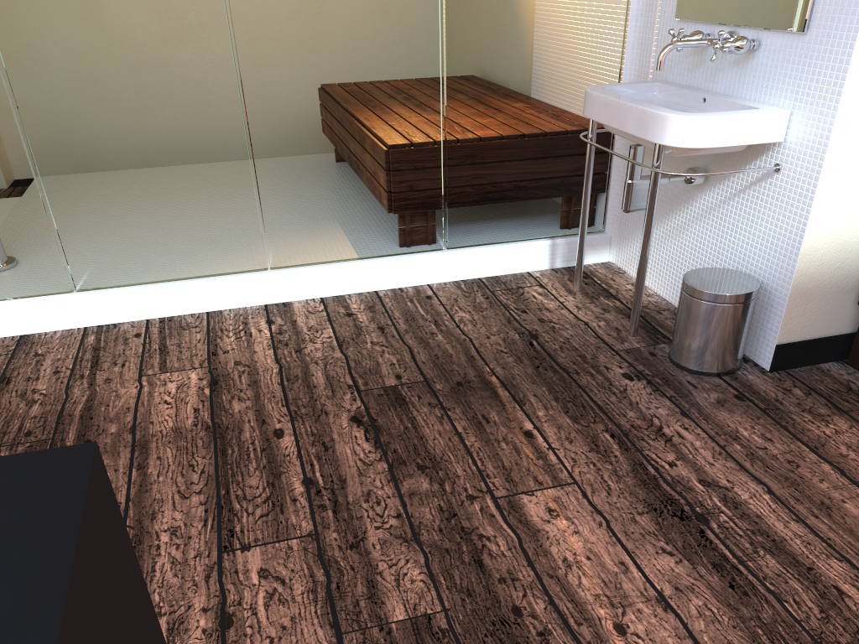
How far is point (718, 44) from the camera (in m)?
2.09
